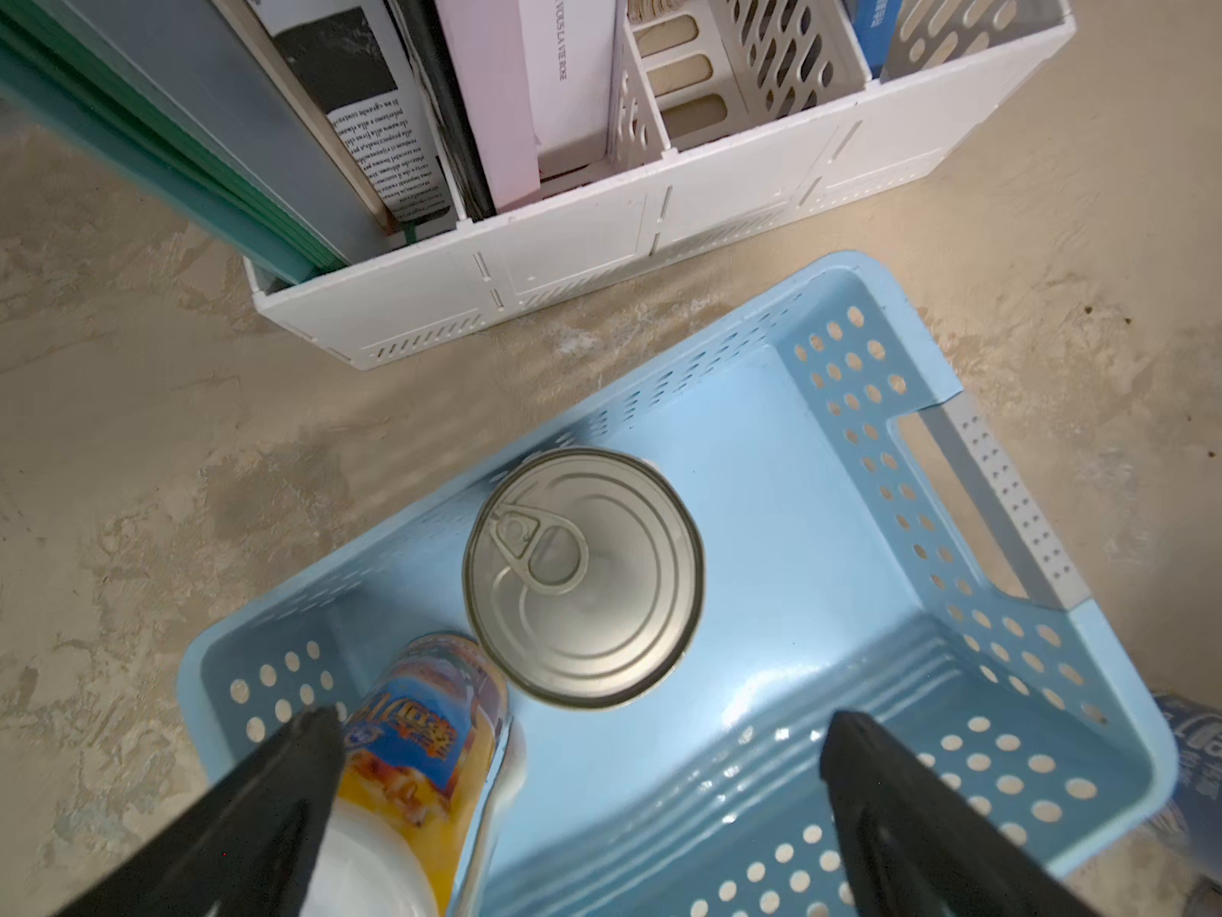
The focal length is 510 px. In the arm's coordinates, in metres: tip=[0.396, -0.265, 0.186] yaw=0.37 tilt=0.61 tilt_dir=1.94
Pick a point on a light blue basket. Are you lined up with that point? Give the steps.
Light blue basket: pixel (989, 493)
Where the gripper would land if lowered vertically: (589, 657)
Offset right in the image ≈ 0.146 m
Offset up in the image ≈ 0.046 m
Image right, in the arm's axes = (cos(yaw), sin(yaw)) = (cos(0.37), sin(0.37)) = (0.932, 0.362)
Image up, in the arm's axes = (-sin(yaw), cos(yaw)) = (-0.362, 0.932)
Move = offset right * image right + offset up * image up = 0.146 * (0.932, 0.362) + 0.046 * (-0.362, 0.932) = (0.119, 0.096) m
New position = tip + move = (0.396, -0.265) + (0.119, 0.096) = (0.515, -0.169) m
Length of the move = sqrt(0.119^2 + 0.096^2) = 0.153 m
Lined up (within 0.02 m)? 0.153 >= 0.02, so no
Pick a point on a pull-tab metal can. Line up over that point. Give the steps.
Pull-tab metal can: pixel (584, 576)
Where the gripper would land if lowered vertically: (589, 657)
Offset right in the image ≈ -0.001 m
Offset up in the image ≈ 0.022 m
Image right, in the arm's axes = (cos(yaw), sin(yaw)) = (cos(0.37), sin(0.37)) = (0.932, 0.362)
Image up, in the arm's axes = (-sin(yaw), cos(yaw)) = (-0.362, 0.932)
Move = offset right * image right + offset up * image up = -0.001 * (0.932, 0.362) + 0.022 * (-0.362, 0.932) = (-0.009, 0.020) m
New position = tip + move = (0.396, -0.265) + (-0.009, 0.020) = (0.387, -0.245) m
Length of the move = sqrt((-0.009)^2 + 0.020^2) = 0.022 m
Lined up before moving (within 0.02 m)? 0.022 >= 0.02, so no
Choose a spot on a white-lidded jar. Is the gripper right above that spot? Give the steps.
White-lidded jar: pixel (418, 763)
Where the gripper would land if lowered vertically: (589, 657)
Offset right in the image ≈ -0.051 m
Offset up in the image ≈ -0.030 m
Image right, in the arm's axes = (cos(yaw), sin(yaw)) = (cos(0.37), sin(0.37)) = (0.932, 0.362)
Image up, in the arm's axes = (-sin(yaw), cos(yaw)) = (-0.362, 0.932)
Move = offset right * image right + offset up * image up = -0.051 * (0.932, 0.362) + (-0.030) * (-0.362, 0.932) = (-0.037, -0.046) m
New position = tip + move = (0.396, -0.265) + (-0.037, -0.046) = (0.359, -0.311) m
Length of the move = sqrt((-0.037)^2 + (-0.046)^2) = 0.059 m
Lined up (within 0.02 m)? 0.059 >= 0.02, so no
